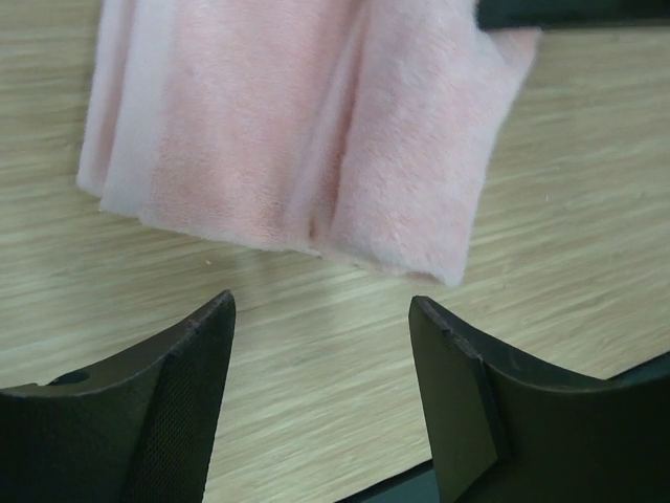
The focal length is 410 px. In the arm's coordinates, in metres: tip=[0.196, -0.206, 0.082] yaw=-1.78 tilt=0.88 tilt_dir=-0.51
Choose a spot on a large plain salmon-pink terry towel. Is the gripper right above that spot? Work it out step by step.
Large plain salmon-pink terry towel: pixel (327, 128)
Spot straight below the gripper: (281, 281)
Offset right in the picture ≈ 0.013 m
Offset up in the picture ≈ 0.072 m
Picture right, in the arm's axes = (cos(yaw), sin(yaw)) = (cos(-1.78), sin(-1.78)) = (-0.208, -0.978)
Picture up, in the arm's axes = (-sin(yaw), cos(yaw)) = (0.978, -0.208)
Move = offset right × picture right + offset up × picture up = 0.013 × (-0.208, -0.978) + 0.072 × (0.978, -0.208) = (0.068, -0.028) m
New position = tip + move = (0.196, -0.206) + (0.068, -0.028) = (0.264, -0.234) m
Distance to move = √(0.068² + (-0.028)²) = 0.074 m
Lined up (within 0.02 m)? 0.074 ≥ 0.02, so no
